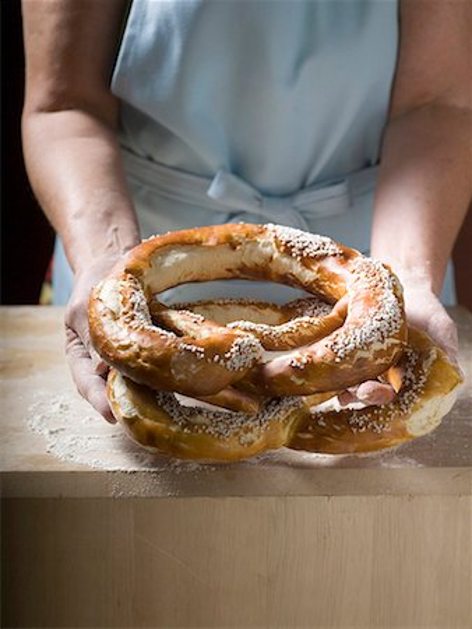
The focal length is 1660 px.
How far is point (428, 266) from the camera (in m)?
1.50
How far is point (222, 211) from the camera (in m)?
1.68
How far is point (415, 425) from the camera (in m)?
1.33
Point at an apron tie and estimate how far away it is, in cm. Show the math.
Position in the image: (247, 194)
Opposite edges: (127, 175), (370, 189)
Size in the image = √((370 − 127)² + (189 − 175)²) = 243 px
True size ≈ 24.5 cm
Distance from the camera = focal length × true size / size in the image = 1660 × 24.5 / 243 = 167.4 cm
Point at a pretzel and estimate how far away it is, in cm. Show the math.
Position in the image: (289, 415)
Opposite edges: (127, 429), (454, 399)
Size in the image = √((454 − 127)² + (429 − 399)²) = 328 px
True size ≈ 26.0 cm
Distance from the camera = focal length × true size / size in the image = 1660 × 26.0 / 328 = 131.6 cm
